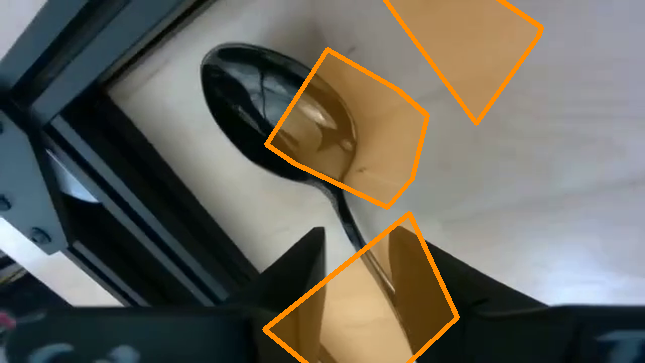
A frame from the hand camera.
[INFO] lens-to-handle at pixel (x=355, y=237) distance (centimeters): 12.5
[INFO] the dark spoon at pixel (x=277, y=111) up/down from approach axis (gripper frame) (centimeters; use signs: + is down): -4.3
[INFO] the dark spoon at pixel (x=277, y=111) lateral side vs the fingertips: left
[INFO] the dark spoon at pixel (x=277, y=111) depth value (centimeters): 9.3
